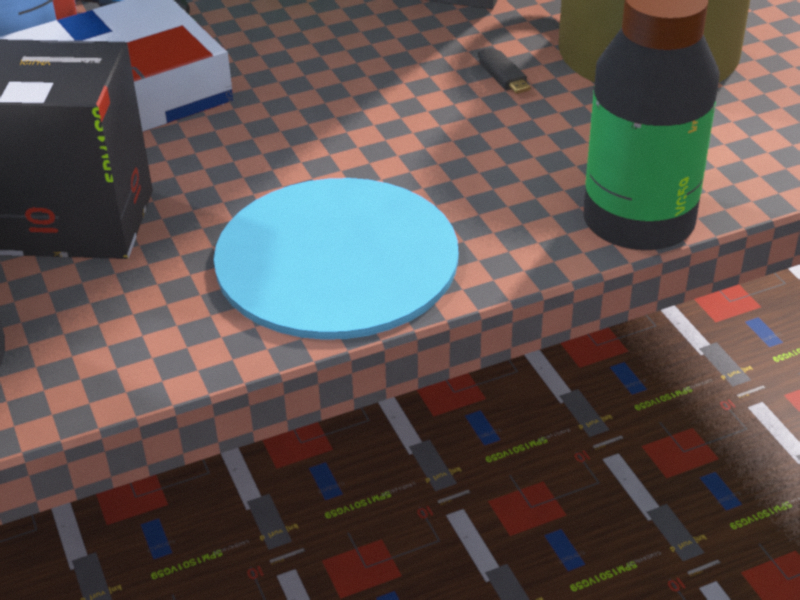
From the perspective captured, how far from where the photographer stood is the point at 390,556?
1.192m

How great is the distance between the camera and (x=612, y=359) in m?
1.378

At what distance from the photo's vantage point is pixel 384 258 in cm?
52.6

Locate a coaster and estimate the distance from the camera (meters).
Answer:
(336, 258), 0.527 meters

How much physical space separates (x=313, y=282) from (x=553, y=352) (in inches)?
35.24

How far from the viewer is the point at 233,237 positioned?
1.767ft

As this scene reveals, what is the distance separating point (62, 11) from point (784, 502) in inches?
33.47

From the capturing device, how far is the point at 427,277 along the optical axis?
0.517m

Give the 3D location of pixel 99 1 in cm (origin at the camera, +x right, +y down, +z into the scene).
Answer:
(-15.4, -15.3, 68.2)

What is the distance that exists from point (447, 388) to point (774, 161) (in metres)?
0.796

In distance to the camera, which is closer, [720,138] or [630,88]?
[630,88]

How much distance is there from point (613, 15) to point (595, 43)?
19mm

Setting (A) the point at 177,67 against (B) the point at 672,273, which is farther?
(A) the point at 177,67

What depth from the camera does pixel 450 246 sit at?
0.531 meters

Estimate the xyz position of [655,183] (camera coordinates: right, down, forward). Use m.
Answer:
(0.098, -0.045, 0.512)

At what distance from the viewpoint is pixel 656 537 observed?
120.2 centimetres

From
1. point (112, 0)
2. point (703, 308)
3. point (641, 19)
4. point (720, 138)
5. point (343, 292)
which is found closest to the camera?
point (641, 19)

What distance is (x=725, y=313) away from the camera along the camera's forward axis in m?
1.429
